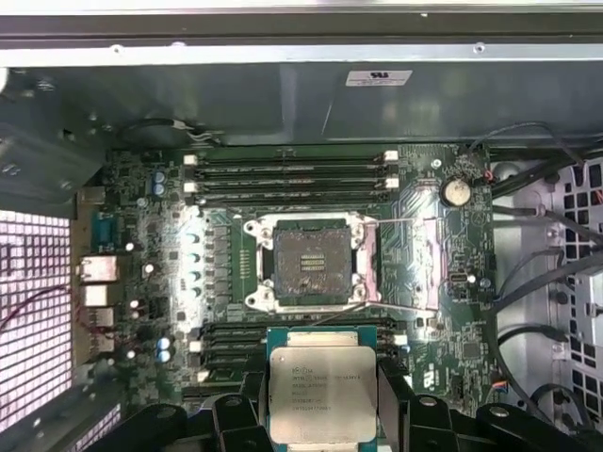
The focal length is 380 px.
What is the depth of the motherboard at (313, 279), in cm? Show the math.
Actual size ~ 28.6 cm
Endpoints: (113, 279), (494, 279)
Apparent size = 494 - 113 = 381 px
Distance = focal length * actual size / apparent size = 380 * 28.6 / 381 = 28.5 cm
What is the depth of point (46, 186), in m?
0.206
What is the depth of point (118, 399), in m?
0.268
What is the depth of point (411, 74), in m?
0.179
